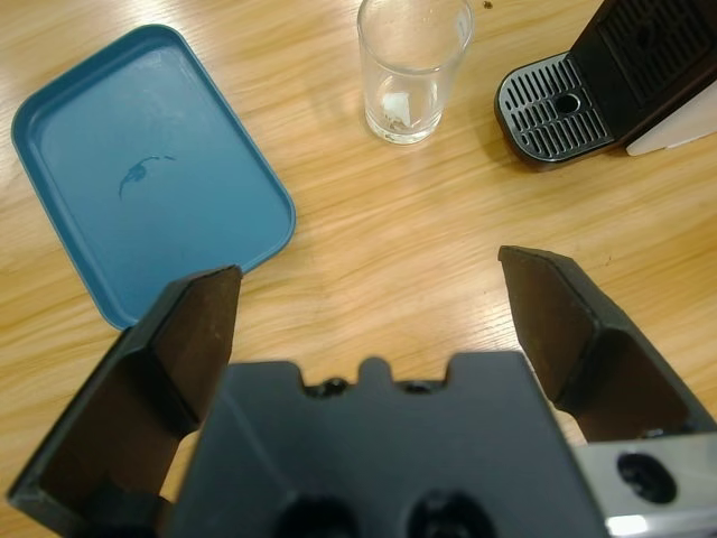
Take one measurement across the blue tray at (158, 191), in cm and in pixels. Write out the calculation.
True size ≈ 17.2 cm
Opposite edges: (58, 235), (238, 120)
Size in pixels = √((238 − 58)² + (235 − 120)²) = 214 px
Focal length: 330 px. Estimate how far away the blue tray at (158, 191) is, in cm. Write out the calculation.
Distance = focal length × true size / size in pixels = 330 × 17.2 / 214 = 26.5 cm
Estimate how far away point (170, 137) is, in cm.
27.9
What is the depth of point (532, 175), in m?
0.277
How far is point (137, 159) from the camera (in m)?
0.278
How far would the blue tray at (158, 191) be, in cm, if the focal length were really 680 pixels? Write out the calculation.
Distance = focal length × true size / size in pixels = 680 × 17.2 / 214 = 54.7 cm
